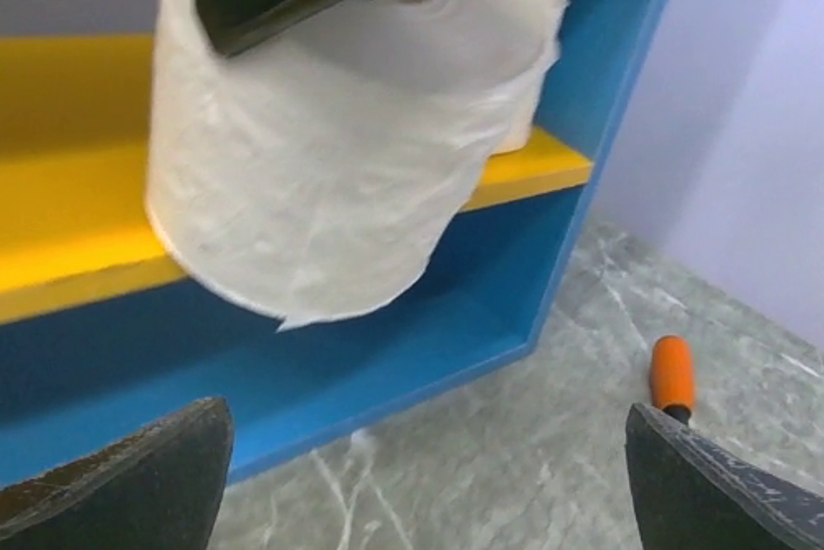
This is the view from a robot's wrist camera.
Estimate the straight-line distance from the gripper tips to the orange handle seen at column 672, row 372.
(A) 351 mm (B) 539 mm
A
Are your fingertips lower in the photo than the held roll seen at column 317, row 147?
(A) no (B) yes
B
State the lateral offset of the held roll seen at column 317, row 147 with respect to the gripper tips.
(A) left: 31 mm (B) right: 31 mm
A
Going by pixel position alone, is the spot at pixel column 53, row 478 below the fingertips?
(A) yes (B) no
A
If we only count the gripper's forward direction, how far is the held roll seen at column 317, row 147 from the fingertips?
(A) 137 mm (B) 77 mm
B
